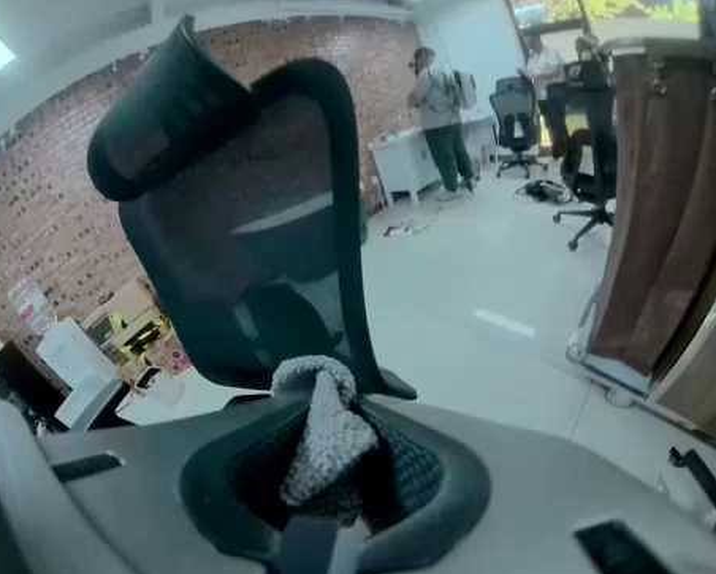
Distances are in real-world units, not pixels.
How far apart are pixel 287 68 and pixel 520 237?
1.79m

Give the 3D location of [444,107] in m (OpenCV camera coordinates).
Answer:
(0.846, -1.683, 1.876)

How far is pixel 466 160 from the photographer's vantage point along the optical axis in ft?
7.54

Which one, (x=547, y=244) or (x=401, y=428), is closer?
(x=401, y=428)

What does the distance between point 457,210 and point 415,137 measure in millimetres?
938

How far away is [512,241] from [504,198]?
0.83m

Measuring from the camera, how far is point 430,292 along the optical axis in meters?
1.37

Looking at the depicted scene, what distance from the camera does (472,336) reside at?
1.04 meters

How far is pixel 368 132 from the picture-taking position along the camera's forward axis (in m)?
2.42

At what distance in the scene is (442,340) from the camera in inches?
42.56

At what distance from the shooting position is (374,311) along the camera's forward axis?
1387 millimetres

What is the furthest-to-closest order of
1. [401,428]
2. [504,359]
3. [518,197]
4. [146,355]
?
[518,197]
[146,355]
[504,359]
[401,428]

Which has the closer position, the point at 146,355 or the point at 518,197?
the point at 146,355

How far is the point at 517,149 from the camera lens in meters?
2.28

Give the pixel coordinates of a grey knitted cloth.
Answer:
(317, 436)

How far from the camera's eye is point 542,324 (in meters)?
0.94

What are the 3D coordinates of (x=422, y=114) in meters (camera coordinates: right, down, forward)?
(0.670, -1.709, 2.047)

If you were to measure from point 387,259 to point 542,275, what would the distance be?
41.01 inches
